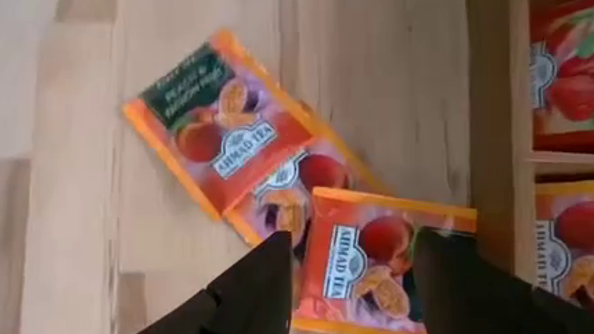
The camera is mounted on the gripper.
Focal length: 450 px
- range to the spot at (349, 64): 0.226 meters
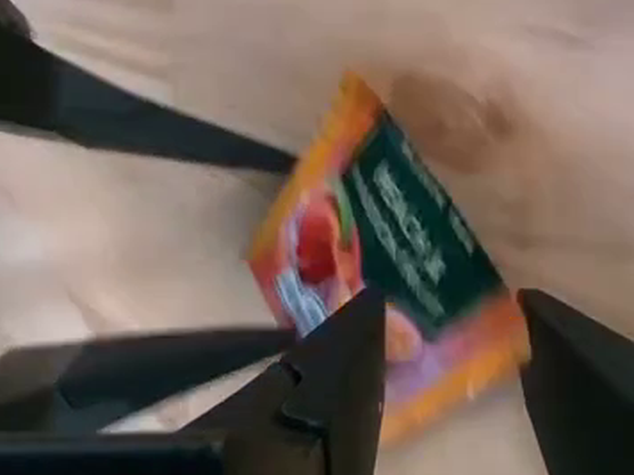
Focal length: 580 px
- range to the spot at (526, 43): 0.095 meters
